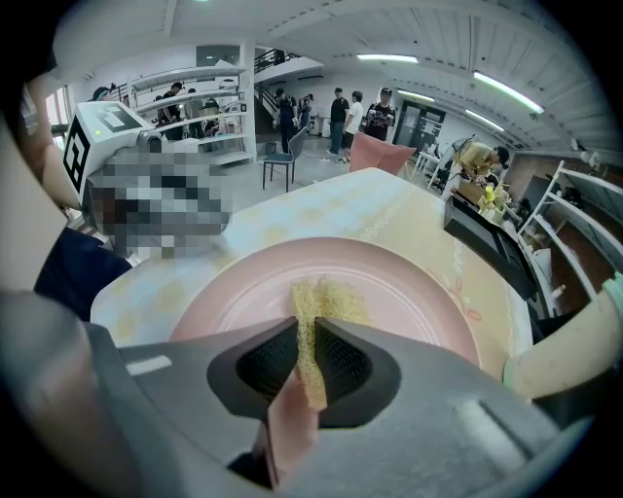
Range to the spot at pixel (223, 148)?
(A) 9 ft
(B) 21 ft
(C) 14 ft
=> (A)
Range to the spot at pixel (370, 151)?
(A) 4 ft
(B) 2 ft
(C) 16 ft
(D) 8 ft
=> (A)
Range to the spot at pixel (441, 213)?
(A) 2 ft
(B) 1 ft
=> (B)
